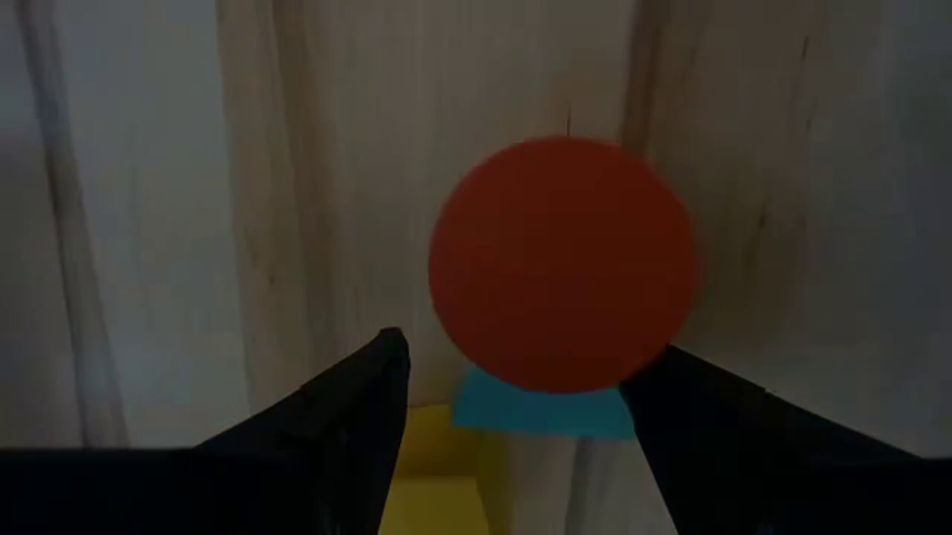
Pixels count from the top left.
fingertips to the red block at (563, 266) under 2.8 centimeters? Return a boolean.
False

